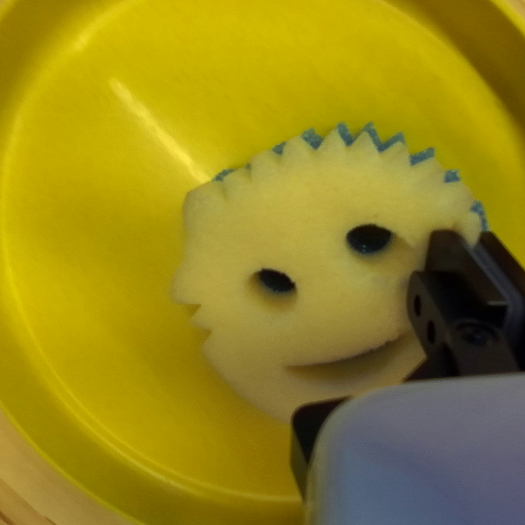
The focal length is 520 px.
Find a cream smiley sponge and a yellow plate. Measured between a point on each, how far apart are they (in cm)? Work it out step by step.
Cream smiley sponge: pixel (310, 223), depth ≈ 15.6 cm
Yellow plate: pixel (125, 95), depth ≈ 19.8 cm
Difference in the image plane ≈ 8.5 cm
Depth difference = 19.8 − 15.6 = 4.2 cm
Distance = √(difference in the image plane² + depth difference²) = √(8.5² + 4.2²) = 9.5 cm
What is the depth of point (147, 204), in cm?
21.2
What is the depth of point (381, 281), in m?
0.16
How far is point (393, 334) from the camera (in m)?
0.17
